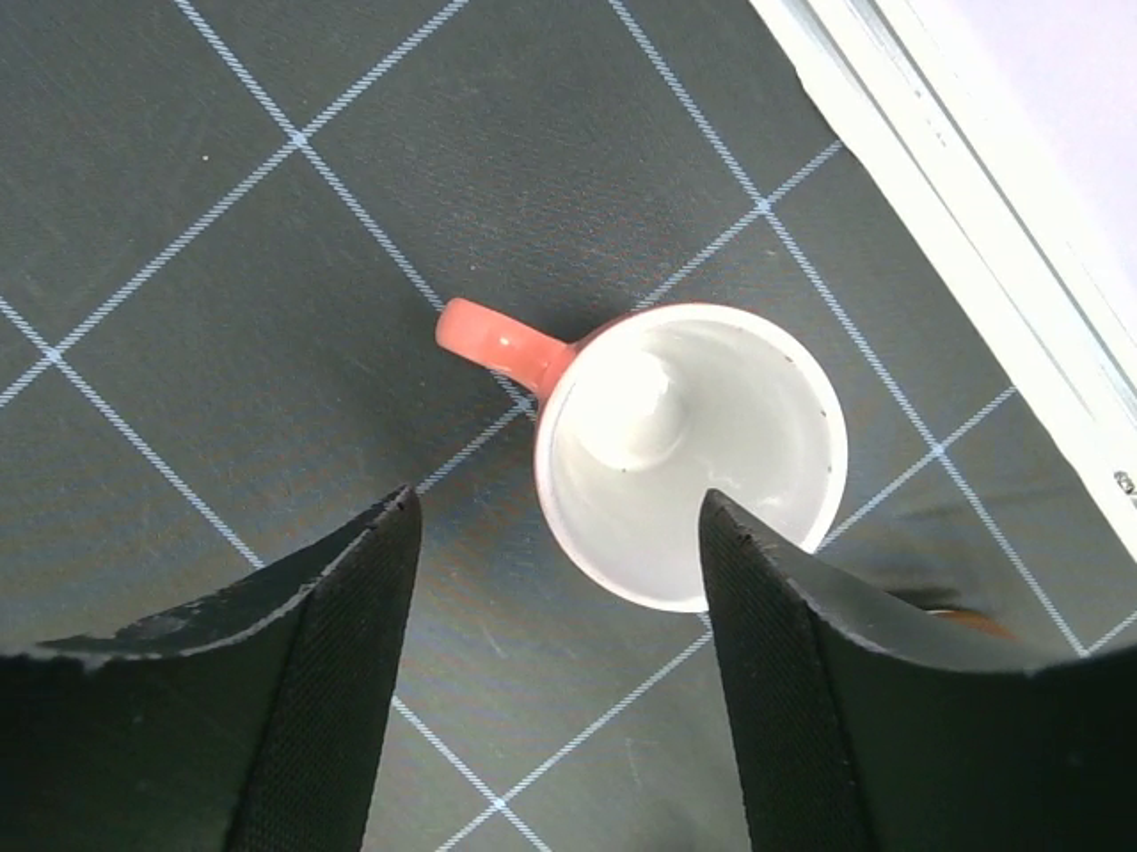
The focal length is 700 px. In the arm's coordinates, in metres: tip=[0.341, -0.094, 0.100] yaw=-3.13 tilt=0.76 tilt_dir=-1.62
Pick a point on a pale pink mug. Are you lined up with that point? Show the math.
Pale pink mug: at (681, 400)
Where the gripper would land if it went straight down: (558, 508)
Error right in the picture ≈ 0.044 m
Error up in the picture ≈ 0.017 m
Picture right, in the arm's axes = (cos(yaw), sin(yaw)) = (cos(-3.13), sin(-3.13)) = (-1.000, -0.012)
Picture up, in the arm's axes = (-sin(yaw), cos(yaw)) = (0.012, -1.000)
Move = error right · picture right + error up · picture up = 0.044 · (-1.000, -0.012) + 0.017 · (0.012, -1.000) = (-0.044, -0.018) m
Goal = tip + move = (0.341, -0.094) + (-0.044, -0.018) = (0.297, -0.112) m
Distance to move = √((-0.044)² + (-0.018)²) = 0.048 m
Lined up (within 0.02 m)? 0.048 ≥ 0.02, so no
